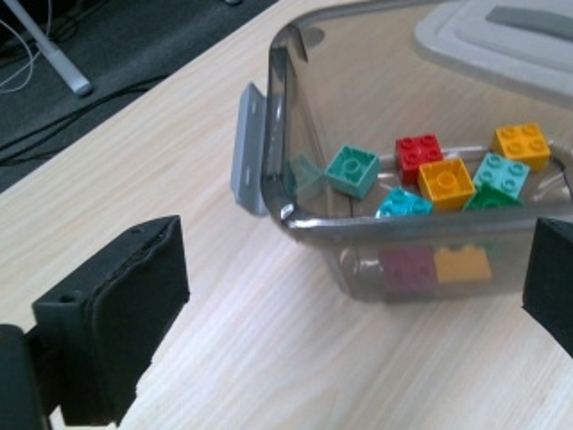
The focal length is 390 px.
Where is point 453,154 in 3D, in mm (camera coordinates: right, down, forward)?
(139, -50, 310)

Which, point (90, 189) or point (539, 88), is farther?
point (90, 189)

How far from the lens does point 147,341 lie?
0.258 ft

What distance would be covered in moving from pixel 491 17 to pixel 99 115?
1482 millimetres

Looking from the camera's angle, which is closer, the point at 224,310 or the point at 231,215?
the point at 224,310

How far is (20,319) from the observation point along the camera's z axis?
0.319m

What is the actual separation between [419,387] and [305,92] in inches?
7.84

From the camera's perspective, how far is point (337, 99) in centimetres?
27.5

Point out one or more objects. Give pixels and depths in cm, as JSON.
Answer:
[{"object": "bin", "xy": [441, 230], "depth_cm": 14.4}]

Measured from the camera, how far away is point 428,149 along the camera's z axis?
295 millimetres

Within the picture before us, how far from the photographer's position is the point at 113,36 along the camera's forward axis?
1750 millimetres

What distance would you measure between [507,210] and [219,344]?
20.6 centimetres

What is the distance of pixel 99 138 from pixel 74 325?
0.402m

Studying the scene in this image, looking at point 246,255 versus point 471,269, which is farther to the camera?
point 246,255

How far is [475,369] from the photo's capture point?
0.228 m

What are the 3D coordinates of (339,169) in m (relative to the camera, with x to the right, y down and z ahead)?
(0.043, -0.037, 0.310)

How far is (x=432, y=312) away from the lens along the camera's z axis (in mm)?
252

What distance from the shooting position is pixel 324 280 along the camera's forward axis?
0.921ft
